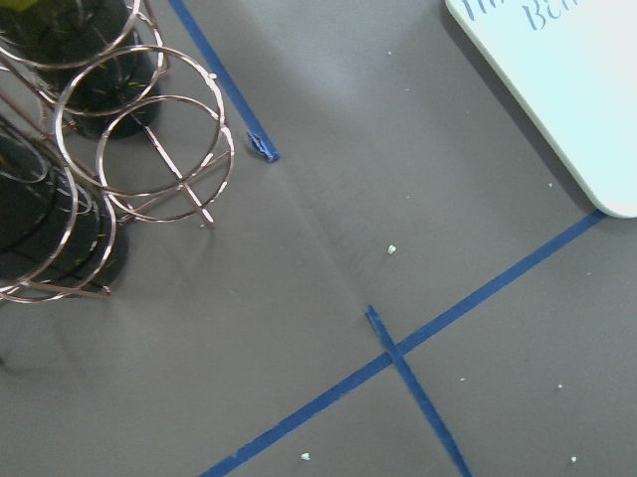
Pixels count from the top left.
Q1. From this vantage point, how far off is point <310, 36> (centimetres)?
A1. 39.5 centimetres.

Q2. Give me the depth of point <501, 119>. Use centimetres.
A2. 39.5 centimetres.

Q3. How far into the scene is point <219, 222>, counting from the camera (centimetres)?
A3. 35.6 centimetres.

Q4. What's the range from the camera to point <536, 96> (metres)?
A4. 0.401 metres.

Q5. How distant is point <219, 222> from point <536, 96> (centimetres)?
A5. 29.1 centimetres.

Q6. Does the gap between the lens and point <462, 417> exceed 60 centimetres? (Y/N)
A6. N.

